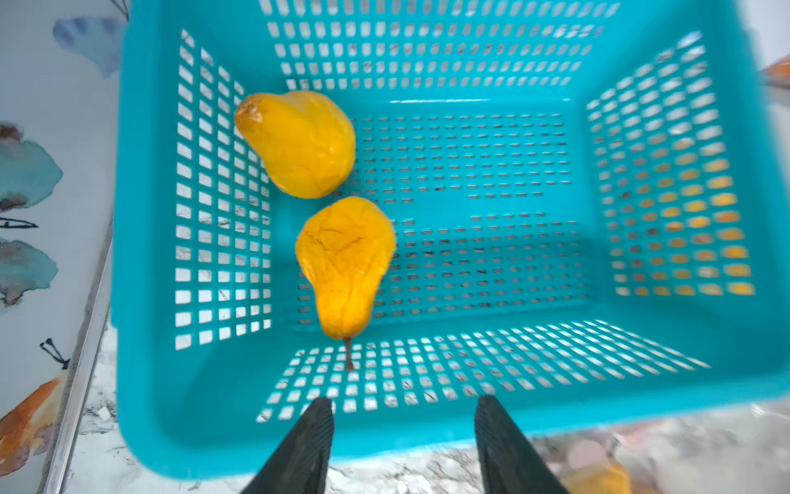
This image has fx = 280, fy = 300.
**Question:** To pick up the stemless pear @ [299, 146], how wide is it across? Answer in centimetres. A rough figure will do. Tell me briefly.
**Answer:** For the stemless pear @ [299, 146], the width is 7 cm.

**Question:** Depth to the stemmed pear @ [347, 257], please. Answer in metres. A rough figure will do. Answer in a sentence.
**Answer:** The range from the camera to the stemmed pear @ [347, 257] is 0.18 m.

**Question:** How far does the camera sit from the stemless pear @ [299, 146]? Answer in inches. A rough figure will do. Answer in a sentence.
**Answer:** Looking through the camera, the stemless pear @ [299, 146] is about 7 in away.

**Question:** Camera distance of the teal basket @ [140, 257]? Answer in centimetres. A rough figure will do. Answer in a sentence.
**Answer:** Seen from the camera, the teal basket @ [140, 257] lies at a depth of 12 cm.

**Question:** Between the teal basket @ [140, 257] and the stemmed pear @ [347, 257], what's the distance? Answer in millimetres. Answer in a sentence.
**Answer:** Between the teal basket @ [140, 257] and the stemmed pear @ [347, 257], the distance is 98 mm.

